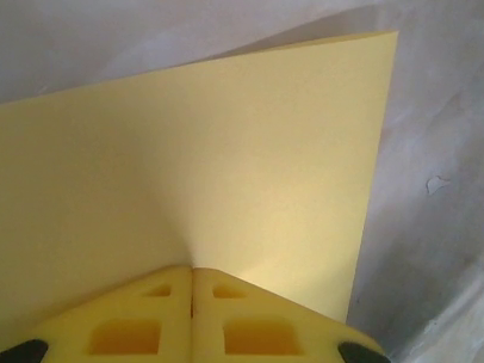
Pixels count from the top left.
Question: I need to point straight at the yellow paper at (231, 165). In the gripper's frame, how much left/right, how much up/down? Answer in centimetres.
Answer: Move 0.8 cm right and 2.5 cm up.

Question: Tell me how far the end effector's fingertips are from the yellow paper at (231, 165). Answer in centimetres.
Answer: Distance is 2.7 cm.

